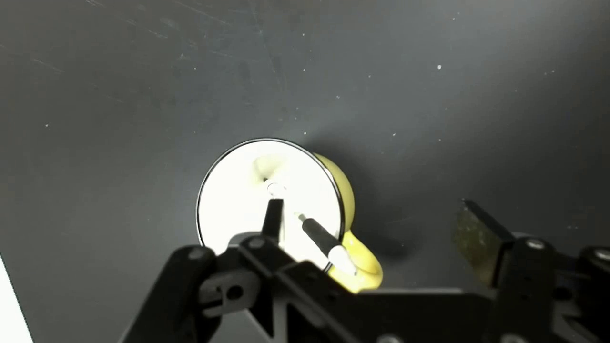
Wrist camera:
**Question:** Estimate the distance that separates the spot at pixel (x=340, y=169) and the spot at pixel (x=128, y=223). Use millimeters. Just the number.
**Answer:** 218

**Question:** How much is the distance from the pen located at (x=320, y=236) to the spot at pixel (x=70, y=134) in millimeters? Just the number.
**Answer:** 309

**Question:** Depth to the spot at pixel (x=197, y=240), please. Use millimeters. Just the number.
**Answer:** 324

**Question:** Find the distance between the spot at pixel (x=507, y=51) and the spot at pixel (x=167, y=156). Use millimeters. Just the number.
**Answer:** 295

**Question:** farther from camera: the spot at pixel (x=182, y=142) than the spot at pixel (x=340, y=169)? (yes/no)
**Answer:** Yes.

**Question:** depth check: the spot at pixel (x=70, y=134) vs the pen located at (x=320, y=236), which is farther
**Answer:** spot at pixel (x=70, y=134)

